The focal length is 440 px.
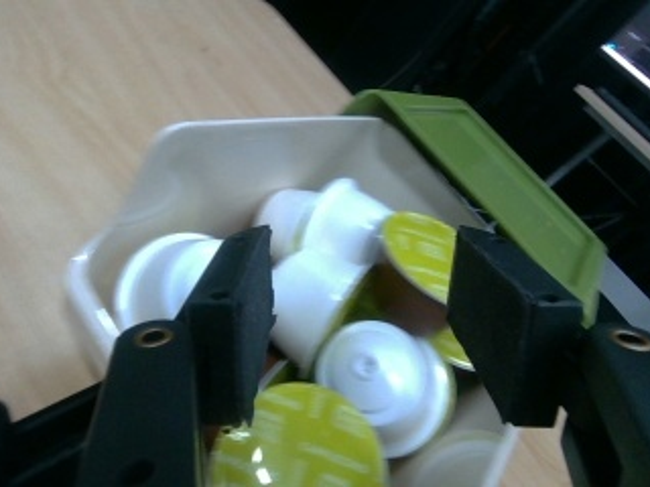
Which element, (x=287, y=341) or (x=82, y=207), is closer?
(x=287, y=341)

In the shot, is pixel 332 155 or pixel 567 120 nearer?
pixel 332 155

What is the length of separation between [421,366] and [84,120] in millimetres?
246

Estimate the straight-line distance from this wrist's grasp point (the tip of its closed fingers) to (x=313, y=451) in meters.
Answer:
0.063

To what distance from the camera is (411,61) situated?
150.6 cm

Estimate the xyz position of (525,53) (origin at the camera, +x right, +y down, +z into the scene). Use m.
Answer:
(0.699, -0.665, 1.545)

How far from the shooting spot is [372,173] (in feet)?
0.780

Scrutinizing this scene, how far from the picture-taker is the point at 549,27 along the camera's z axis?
1.493 meters

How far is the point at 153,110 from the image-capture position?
1.033 feet

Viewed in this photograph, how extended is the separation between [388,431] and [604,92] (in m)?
1.608

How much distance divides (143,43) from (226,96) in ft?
0.255

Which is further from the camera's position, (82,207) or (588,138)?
(588,138)

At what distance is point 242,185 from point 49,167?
0.124 m

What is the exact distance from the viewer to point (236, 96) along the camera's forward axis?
398mm

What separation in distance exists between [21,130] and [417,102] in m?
0.217

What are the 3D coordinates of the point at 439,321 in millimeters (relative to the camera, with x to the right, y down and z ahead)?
(43, 29, 165)

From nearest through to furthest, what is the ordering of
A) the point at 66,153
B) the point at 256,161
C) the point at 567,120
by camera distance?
the point at 256,161 < the point at 66,153 < the point at 567,120

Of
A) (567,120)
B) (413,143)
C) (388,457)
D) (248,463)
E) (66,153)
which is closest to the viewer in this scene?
(248,463)

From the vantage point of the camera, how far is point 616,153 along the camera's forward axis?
5.433 feet

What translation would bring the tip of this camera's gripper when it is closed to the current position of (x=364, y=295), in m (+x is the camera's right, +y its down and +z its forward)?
(0.008, 0.013, 0.055)

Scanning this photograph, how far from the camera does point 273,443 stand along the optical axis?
0.441ft

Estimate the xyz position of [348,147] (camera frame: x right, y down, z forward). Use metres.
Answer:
(0.012, -0.049, 0.223)

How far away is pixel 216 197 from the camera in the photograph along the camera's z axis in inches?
7.09

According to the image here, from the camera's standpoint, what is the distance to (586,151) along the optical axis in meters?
1.660

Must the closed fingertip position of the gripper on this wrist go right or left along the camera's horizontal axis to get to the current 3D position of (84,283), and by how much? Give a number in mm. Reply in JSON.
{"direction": "left", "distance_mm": 87}

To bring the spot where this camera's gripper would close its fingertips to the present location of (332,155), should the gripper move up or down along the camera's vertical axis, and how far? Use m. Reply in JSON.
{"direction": "up", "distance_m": 0.050}

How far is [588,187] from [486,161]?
1.765 m
